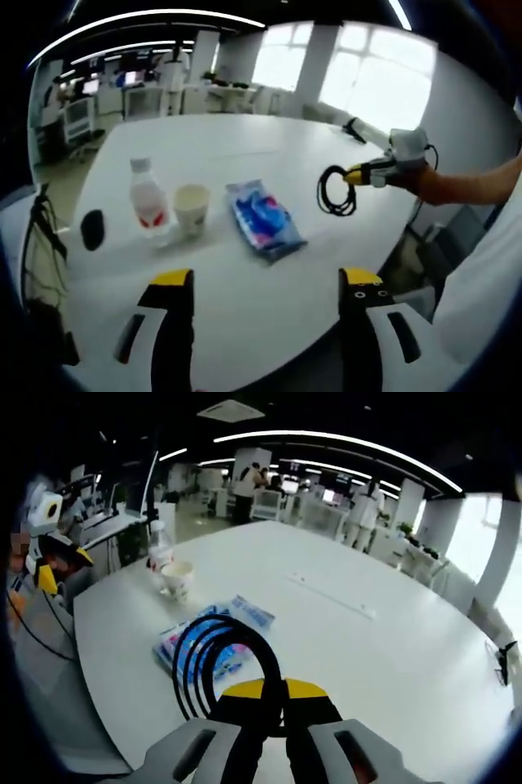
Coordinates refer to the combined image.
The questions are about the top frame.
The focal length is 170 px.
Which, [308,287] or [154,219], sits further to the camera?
[308,287]

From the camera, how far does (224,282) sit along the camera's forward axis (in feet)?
0.84

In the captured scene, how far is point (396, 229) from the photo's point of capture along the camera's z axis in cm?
47.9

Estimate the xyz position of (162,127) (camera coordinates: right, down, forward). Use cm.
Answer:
(-53.0, -34.7, 71.3)

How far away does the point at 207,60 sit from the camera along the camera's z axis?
4024mm

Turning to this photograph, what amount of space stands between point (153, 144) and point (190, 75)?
5285 millimetres

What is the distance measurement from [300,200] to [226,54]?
19.758 feet

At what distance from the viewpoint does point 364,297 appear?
6.9 cm

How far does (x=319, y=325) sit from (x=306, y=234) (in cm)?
20.9

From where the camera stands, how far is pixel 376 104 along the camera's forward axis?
1.93m

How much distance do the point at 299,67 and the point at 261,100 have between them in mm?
1129

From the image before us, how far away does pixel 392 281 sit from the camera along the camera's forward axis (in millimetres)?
1120

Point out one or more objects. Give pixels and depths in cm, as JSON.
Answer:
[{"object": "white table", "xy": [245, 164], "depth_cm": 57.4}, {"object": "blue packet", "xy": [262, 219], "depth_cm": 34.4}]

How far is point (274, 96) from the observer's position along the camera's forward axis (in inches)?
114.14

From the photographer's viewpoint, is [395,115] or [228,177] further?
[395,115]

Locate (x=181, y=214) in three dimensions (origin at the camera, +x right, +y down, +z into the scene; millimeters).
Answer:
(-140, 31, 261)

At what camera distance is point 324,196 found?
1.064 ft
